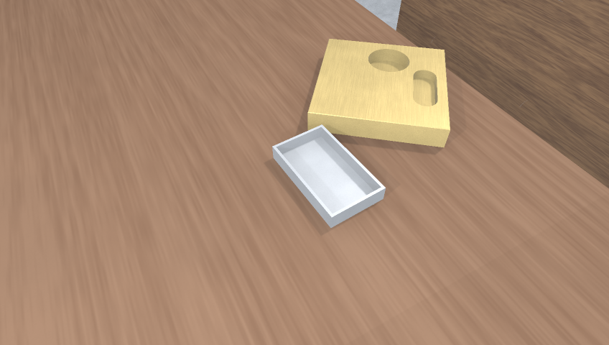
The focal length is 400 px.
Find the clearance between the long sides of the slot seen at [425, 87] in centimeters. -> 2
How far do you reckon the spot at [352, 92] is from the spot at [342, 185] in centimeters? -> 9
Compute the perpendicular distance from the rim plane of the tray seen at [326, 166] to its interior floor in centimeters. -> 1
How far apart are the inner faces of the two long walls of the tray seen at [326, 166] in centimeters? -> 4
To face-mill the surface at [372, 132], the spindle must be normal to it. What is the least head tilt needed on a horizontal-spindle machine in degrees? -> 0
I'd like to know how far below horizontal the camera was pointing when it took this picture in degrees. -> 48
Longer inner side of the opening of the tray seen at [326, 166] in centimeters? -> 7
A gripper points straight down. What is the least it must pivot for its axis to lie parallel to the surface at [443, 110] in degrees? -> 90
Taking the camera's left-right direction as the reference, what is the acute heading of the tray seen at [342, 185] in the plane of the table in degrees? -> 57
